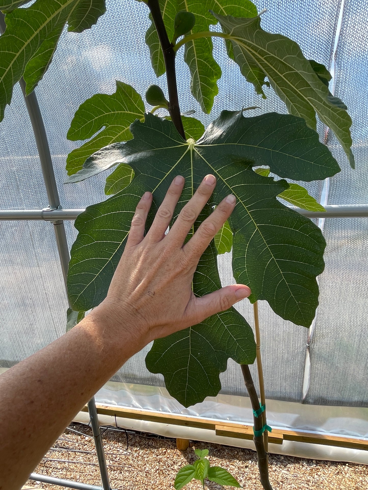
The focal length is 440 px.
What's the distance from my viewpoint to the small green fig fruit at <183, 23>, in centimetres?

approx. 47.7 cm

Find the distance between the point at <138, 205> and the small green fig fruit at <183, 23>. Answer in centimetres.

approx. 20.2 cm

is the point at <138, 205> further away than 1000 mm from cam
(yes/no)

no

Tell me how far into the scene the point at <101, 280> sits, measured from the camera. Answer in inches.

approx. 20.6 in

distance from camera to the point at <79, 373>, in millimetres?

approx. 436 mm

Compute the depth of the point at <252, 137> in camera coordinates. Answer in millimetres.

approx. 489 mm

